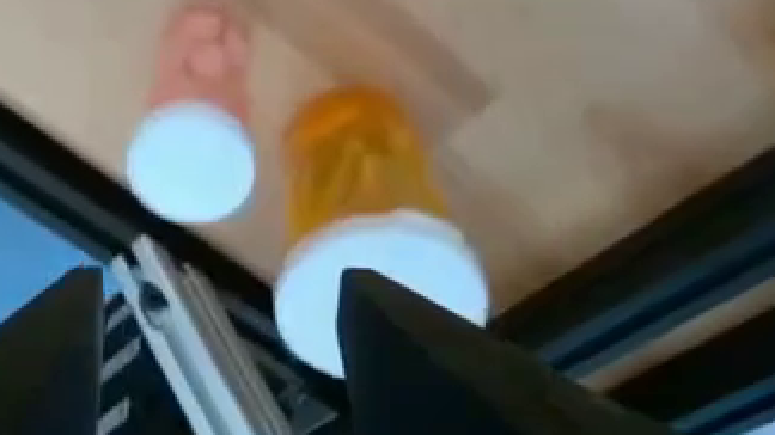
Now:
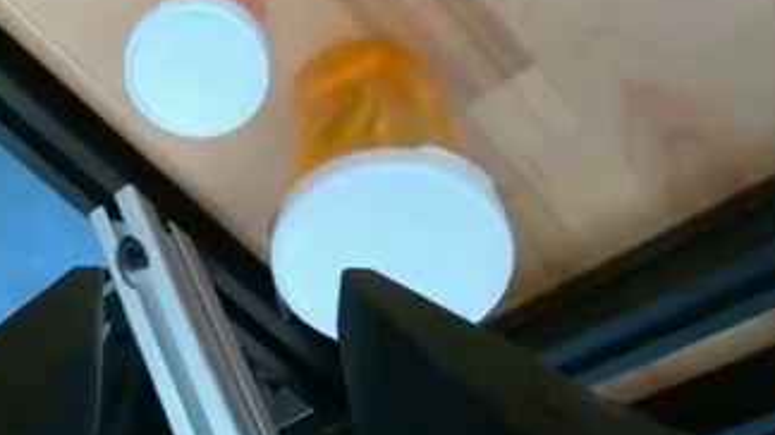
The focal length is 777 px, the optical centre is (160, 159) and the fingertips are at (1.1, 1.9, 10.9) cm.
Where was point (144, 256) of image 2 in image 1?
[163, 298]
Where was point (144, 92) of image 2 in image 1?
[146, 192]
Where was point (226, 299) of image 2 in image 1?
[238, 323]
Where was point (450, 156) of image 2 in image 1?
[420, 218]
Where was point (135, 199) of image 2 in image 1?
[148, 247]
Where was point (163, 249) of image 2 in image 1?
[179, 289]
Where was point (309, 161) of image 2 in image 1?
[301, 221]
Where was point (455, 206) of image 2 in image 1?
[429, 261]
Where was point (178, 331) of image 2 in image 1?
[199, 361]
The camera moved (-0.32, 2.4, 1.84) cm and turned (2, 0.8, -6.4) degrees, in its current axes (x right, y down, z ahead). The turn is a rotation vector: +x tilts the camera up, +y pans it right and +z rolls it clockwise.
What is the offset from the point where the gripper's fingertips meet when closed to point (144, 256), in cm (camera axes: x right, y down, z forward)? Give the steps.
Same point in image 1: (163, 298)
Lens distortion: small
Corrected for the turn = (163, 298) rotated by (-2, -0.8, 6.4) degrees = (135, 325)
Parallax in y = 325 - 256 = 69 px
Pixels from centre = 325 - 159 = 166 px
Depth = (focal length × move down - pixels from centre × move ahead) / parallax = (777 × 2.4 - 166 × 1.84) / 69 = (1864.8 - 305.44) / 69 = 1559.36 / 69 = 22.6 cm
Right of the camera = (x - centre x) × depth / focal length = (144 - 160) × 22.6 / 777 = -0.5 cm
Down from the camera = (y - centre y) × depth / focal length = (256 - 159) × 22.6 / 777 = 2.8 cm
From the fingertips = (right, down, depth) - fingertips = (-0.5, 2.8, 22.6) - (1.1, 1.9, 10.9) = (-1.6, 0.9, 11.7) cm
Between the fingers? no
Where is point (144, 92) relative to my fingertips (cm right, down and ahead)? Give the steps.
Same point in image 1: (146, 192)
Lens distortion: small
Corrected for the turn = (146, 192) rotated by (-2, -0.8, 6.4) degrees = (130, 217)
Parallax in y = 217 - 92 = 125 px
Pixels from centre = 217 - 159 = 58 px
Depth = (focal length × move down - pixels from centre × move ahead) / parallax = (777 × 2.4 - 58 × 1.84) / 125 = (1864.8 - 106.72) / 125 = 1758.08 / 125 = 14.1 cm
Right of the camera = (x - centre x) × depth / focal length = (144 - 160) × 14.1 / 777 = -0.3 cm
Down from the camera = (y - centre y) × depth / focal length = (92 - 159) × 14.1 / 777 = -1.2 cm
From the fingertips = (right, down, depth) - fingertips = (-0.3, -1.2, 14.1) - (1.1, 1.9, 10.9) = (-1.4, -3.1, 3.2) cm
Between the fingers? no
